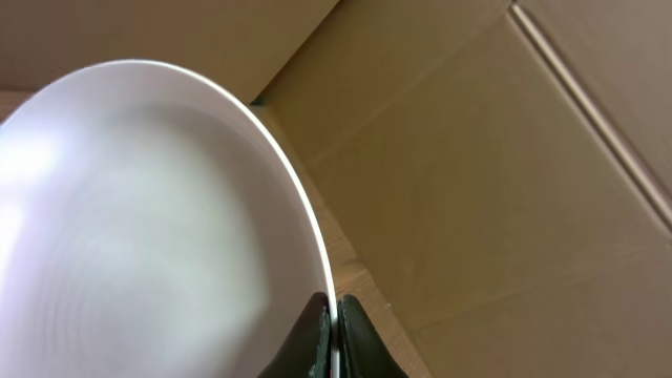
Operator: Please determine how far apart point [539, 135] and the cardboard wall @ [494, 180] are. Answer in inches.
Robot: They're about 3in apart.
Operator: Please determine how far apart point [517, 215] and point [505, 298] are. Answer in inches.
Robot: They're about 5in apart.
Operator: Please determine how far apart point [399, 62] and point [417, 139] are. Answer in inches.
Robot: They're about 5in apart.
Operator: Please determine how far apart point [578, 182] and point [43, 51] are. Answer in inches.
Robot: They're about 26in apart.
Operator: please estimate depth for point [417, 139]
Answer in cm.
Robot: The camera is 56cm from point [417, 139].
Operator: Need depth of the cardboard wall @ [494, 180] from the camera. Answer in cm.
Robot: 51cm, roughly.
